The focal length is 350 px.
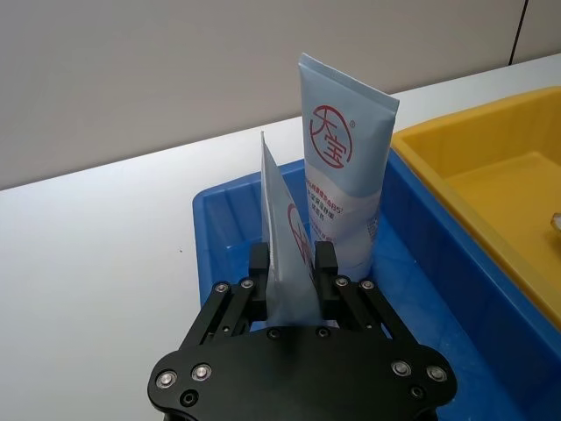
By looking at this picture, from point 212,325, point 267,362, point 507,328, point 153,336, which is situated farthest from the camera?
point 153,336

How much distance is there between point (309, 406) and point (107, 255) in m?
0.364

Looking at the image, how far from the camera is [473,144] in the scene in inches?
13.95

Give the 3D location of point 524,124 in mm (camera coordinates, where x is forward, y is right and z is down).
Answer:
(354, 254, -90)

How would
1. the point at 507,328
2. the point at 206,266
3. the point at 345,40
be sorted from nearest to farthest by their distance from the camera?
the point at 507,328, the point at 206,266, the point at 345,40

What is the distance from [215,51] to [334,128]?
339mm

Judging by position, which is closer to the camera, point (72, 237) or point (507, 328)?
point (507, 328)

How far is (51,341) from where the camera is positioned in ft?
1.049

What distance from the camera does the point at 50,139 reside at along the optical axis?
0.489 metres

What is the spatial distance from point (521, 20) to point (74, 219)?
705mm

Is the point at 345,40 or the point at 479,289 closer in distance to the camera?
the point at 479,289

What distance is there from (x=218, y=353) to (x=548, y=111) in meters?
0.406

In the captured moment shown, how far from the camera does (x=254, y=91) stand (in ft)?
1.695

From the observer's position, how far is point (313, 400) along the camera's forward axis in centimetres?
9.5

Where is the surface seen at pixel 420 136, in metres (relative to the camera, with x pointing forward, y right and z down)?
(0.333, 0.137, -0.073)

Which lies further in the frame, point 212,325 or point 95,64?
point 95,64

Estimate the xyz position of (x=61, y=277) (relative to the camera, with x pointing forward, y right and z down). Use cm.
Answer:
(37.7, -24.1, 7.3)

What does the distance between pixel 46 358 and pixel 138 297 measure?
9.1cm

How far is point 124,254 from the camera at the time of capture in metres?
0.391

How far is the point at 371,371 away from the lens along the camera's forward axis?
0.103 metres

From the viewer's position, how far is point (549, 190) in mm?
337

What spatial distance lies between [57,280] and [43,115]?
0.777 ft

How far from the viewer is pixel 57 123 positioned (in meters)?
0.477
